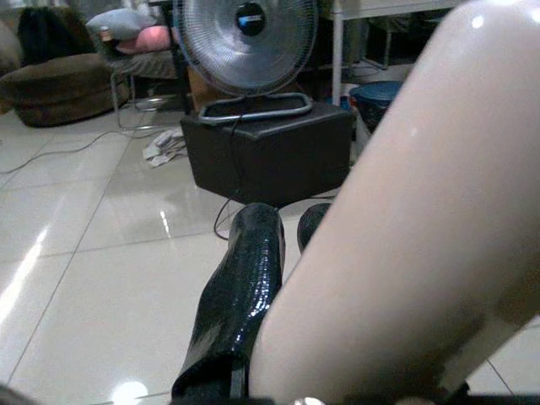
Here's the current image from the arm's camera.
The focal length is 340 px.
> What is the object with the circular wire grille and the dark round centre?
It is an electric fan.
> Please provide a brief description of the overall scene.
The photo shows an indoor room with a glossy, pale floor, where an electric fan rests on a black box-like block. A brown upholstered seat and some cushions are visible at the upper left, and part of a table is visible behind the fan. In the foreground are a large, smooth beige object and a shiny, textured black object.
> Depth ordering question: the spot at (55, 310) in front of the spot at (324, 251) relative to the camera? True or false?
False
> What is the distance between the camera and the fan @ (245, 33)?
97.7 cm
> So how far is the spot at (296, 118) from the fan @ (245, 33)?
28.5 cm
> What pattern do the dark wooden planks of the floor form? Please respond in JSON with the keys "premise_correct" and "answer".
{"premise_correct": false, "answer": "The floor is not made of dark wooden planks; it is covered with glossy, pale tiles."}
